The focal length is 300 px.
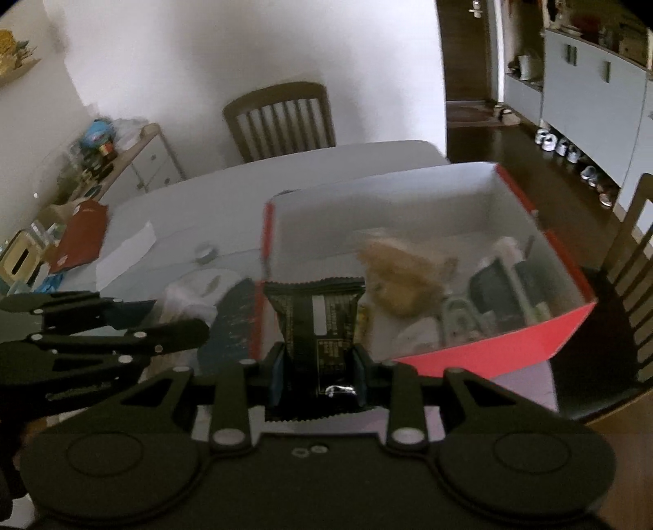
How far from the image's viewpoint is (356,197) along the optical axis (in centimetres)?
33.8

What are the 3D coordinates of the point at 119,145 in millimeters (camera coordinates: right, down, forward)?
(-903, -594, 1042)

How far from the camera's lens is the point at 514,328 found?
23.9 cm

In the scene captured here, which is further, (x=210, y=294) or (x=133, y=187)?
(x=133, y=187)

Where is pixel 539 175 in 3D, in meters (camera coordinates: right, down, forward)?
(1.473, -0.695, 1.571)

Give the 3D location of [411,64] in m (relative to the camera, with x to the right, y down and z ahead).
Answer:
(0.373, -0.883, 0.981)

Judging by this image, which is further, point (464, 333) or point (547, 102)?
point (547, 102)

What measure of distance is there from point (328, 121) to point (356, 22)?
0.450 meters

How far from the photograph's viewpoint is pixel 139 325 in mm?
184

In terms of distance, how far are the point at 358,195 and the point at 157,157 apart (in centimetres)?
119.2

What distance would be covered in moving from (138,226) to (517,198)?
0.718m

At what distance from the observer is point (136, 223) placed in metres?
0.617

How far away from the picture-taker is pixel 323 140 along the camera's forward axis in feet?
3.945

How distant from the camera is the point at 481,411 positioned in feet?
0.203

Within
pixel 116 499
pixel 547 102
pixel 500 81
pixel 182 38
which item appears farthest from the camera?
pixel 500 81

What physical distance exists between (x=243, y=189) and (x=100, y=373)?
1.735ft

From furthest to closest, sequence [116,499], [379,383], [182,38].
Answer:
[182,38]
[379,383]
[116,499]

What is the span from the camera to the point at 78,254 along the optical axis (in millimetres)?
567

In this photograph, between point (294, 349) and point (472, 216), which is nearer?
point (294, 349)

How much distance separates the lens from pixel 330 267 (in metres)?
0.390

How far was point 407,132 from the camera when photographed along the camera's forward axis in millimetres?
1234

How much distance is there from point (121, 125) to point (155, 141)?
0.212 meters

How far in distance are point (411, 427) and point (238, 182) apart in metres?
0.625
